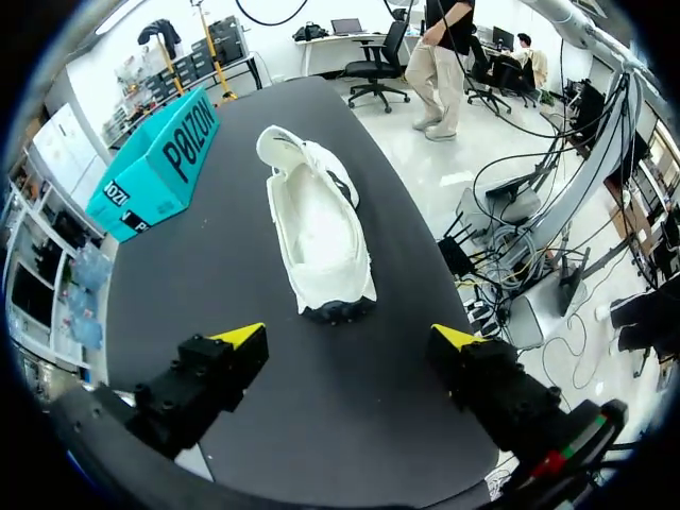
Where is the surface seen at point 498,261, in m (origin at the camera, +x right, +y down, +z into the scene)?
(0.715, 0.056, 0.865)

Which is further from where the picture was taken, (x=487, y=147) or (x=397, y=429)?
(x=487, y=147)

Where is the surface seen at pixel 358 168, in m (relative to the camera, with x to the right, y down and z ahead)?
(0.024, -0.142, 0.373)

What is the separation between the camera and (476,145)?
1564 mm

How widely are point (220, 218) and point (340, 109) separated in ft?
1.308

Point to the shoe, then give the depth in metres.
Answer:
(316, 225), 0.245 metres

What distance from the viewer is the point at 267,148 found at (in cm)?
20.3

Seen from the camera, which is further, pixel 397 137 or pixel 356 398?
pixel 397 137

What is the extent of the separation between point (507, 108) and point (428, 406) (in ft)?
11.274

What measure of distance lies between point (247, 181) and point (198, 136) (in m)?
0.250

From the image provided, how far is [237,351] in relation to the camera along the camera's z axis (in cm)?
7.4

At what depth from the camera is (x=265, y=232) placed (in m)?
0.326

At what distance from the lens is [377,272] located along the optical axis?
0.279 meters

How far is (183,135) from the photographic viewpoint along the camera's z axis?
0.361m

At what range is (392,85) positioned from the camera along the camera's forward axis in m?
2.251

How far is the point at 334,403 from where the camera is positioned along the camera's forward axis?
20.8 centimetres

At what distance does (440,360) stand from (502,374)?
0.038 m

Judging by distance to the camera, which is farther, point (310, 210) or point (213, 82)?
point (213, 82)
